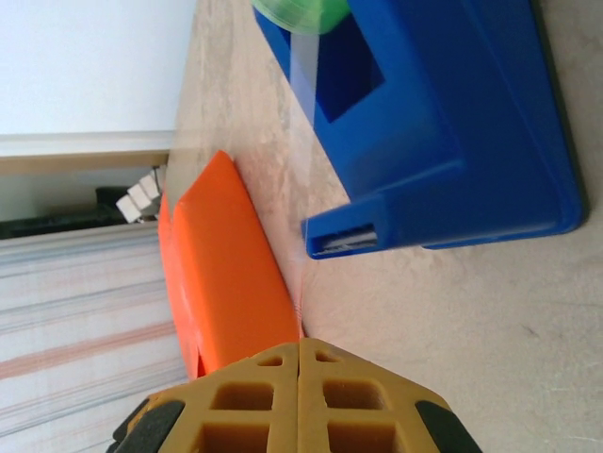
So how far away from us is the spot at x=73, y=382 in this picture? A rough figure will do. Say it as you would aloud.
Seven hundred sixty-five millimetres.

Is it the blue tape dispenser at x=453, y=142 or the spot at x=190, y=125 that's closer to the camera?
The blue tape dispenser at x=453, y=142.

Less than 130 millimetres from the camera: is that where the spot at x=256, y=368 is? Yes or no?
Yes.

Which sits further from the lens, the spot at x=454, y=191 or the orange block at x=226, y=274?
The orange block at x=226, y=274.

